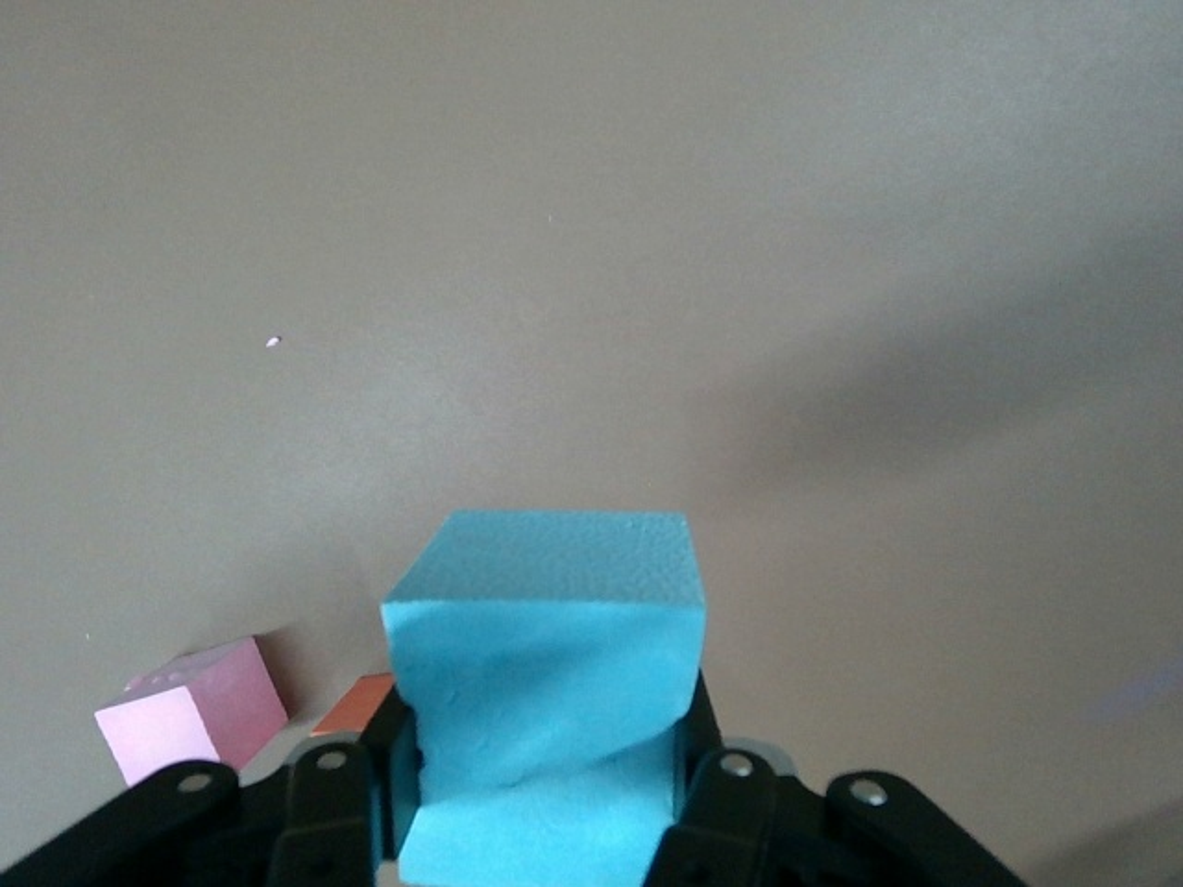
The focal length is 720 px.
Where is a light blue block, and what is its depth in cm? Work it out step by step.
Position in the image: (544, 629)
Edges: (407, 699), (688, 699)
Apparent size = 688 - 407 = 281 px
True size: about 5.3 cm
Distance from the camera = focal length * true size / apparent size = 720 * 5.3 / 281 = 13.6 cm
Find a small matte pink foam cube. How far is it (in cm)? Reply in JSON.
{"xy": [211, 706], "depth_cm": 38.5}
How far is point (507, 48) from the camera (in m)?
0.347
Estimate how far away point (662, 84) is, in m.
0.340
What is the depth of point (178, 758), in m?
0.383
